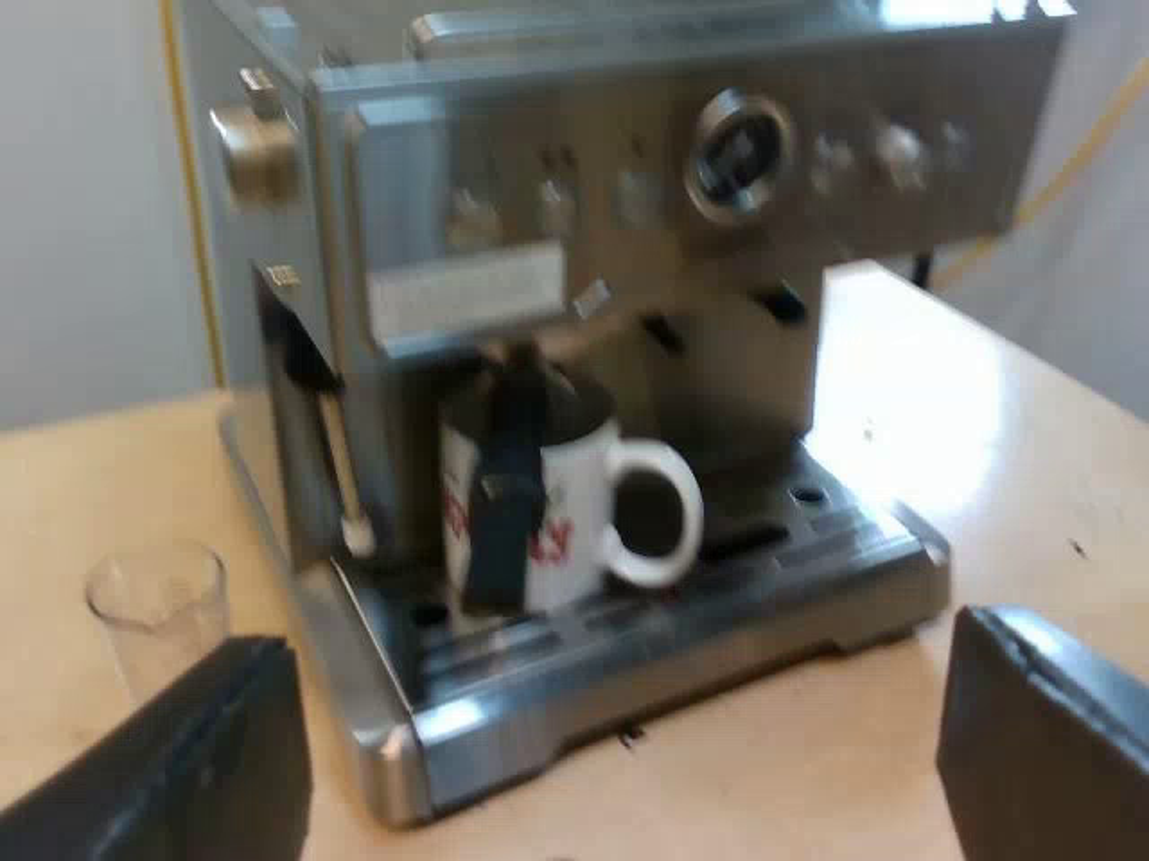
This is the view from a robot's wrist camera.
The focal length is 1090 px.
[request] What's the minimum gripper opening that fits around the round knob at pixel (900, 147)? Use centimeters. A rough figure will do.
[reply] 2 cm
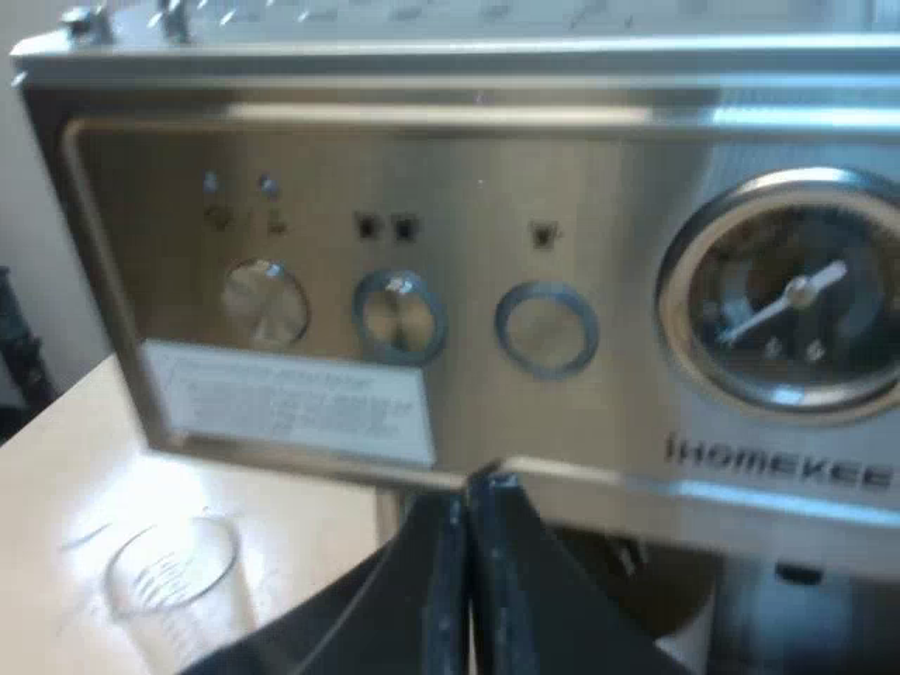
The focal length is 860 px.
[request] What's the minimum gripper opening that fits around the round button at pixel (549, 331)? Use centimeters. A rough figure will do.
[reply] 2 cm
